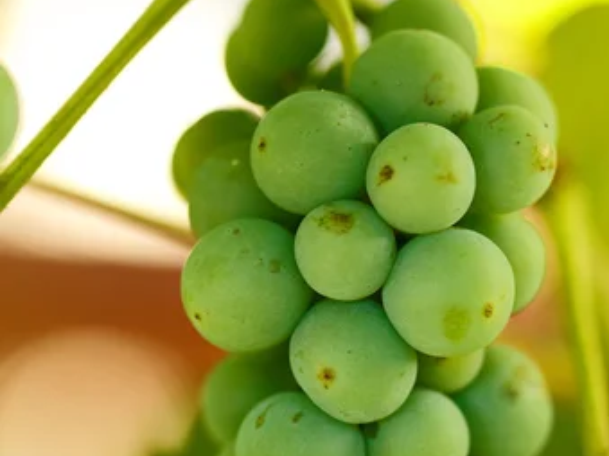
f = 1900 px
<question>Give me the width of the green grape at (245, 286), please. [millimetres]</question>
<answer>The breadth of the green grape at (245, 286) is about 14 millimetres.</answer>
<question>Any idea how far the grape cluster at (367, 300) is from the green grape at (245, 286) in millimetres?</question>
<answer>The distance from the grape cluster at (367, 300) to the green grape at (245, 286) is 14 millimetres.</answer>
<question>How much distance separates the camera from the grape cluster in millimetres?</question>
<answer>Along the camera's viewing axis, the grape cluster is 207 millimetres out.</answer>
